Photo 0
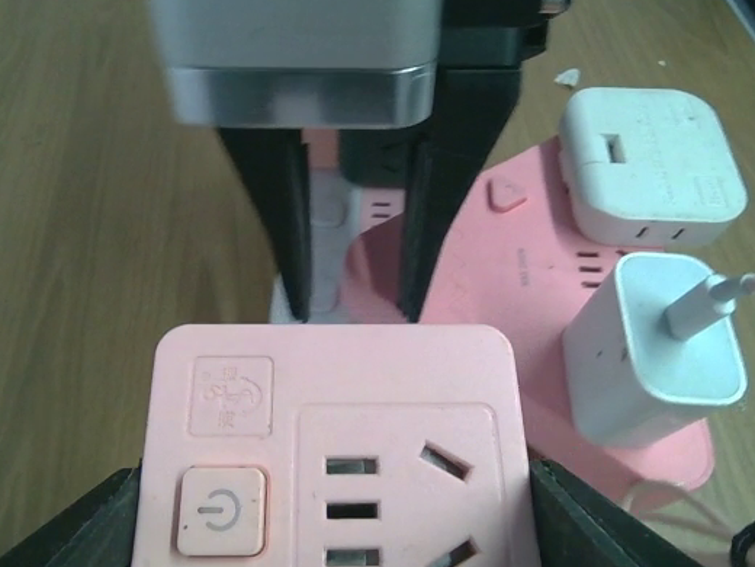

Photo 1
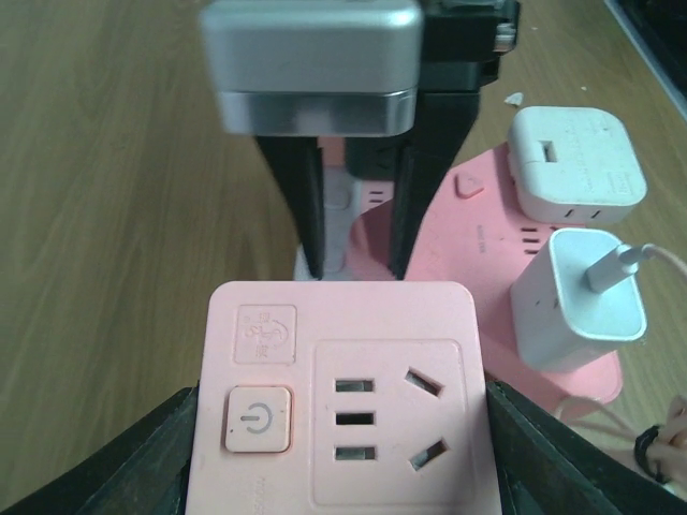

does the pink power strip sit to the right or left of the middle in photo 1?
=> right
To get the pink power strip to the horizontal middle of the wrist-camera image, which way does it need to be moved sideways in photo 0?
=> left
